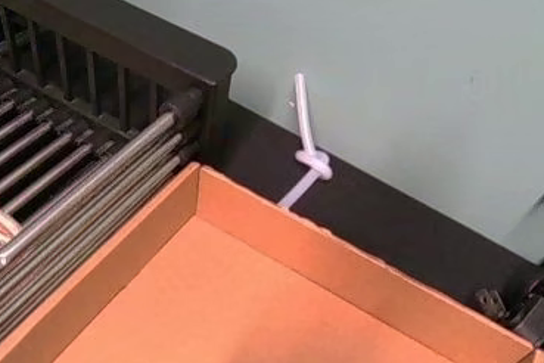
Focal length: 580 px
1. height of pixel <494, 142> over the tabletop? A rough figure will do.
2 inches.
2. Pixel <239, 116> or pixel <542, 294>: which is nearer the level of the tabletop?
Pixel <239, 116>.
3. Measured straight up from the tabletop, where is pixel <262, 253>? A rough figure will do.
0 inches.
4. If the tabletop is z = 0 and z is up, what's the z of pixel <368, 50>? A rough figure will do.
3 inches.
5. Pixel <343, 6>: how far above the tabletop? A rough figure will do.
4 inches.
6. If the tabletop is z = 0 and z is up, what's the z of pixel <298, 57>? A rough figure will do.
2 inches.
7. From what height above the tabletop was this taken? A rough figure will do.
10 inches.
